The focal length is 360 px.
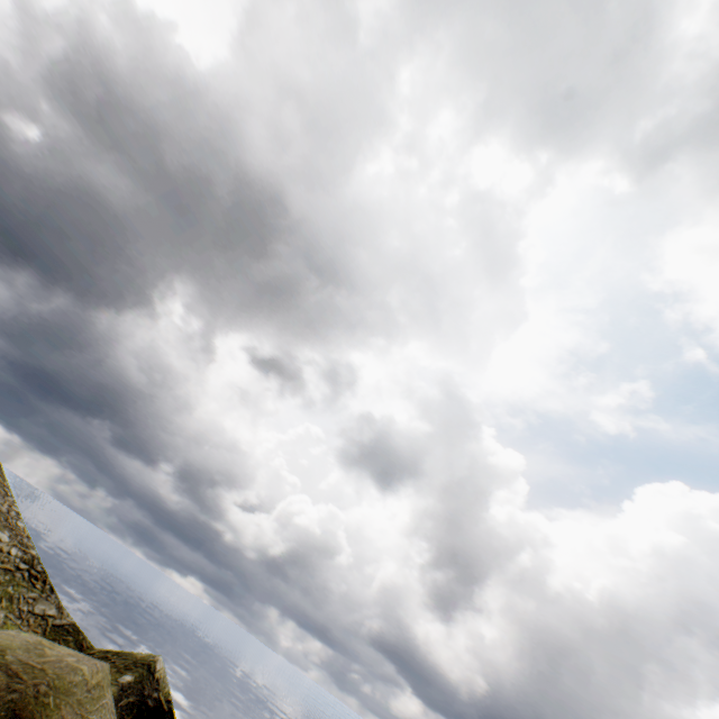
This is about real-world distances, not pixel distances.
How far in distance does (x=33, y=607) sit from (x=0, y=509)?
10.7 meters

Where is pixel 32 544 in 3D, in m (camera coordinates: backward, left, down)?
(-35.31, 32.17, 18.15)

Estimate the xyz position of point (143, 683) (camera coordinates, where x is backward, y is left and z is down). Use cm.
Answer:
(-2831, 1703, 2553)

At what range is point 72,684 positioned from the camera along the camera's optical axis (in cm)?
1334

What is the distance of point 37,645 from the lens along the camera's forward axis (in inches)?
575

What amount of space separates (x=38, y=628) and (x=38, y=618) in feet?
3.38

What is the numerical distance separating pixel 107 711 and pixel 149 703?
1986 centimetres

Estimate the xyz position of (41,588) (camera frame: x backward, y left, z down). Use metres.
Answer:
(-32.44, 28.74, 20.63)

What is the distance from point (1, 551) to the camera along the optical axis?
32.2 meters

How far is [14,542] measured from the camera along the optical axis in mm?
33656

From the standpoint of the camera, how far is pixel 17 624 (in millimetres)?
28844

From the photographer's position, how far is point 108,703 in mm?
14359

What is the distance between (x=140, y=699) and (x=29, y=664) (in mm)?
21244

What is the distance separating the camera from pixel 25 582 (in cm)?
3177

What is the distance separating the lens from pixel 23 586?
31297mm

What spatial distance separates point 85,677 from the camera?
1398 centimetres

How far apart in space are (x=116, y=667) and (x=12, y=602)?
10.4m
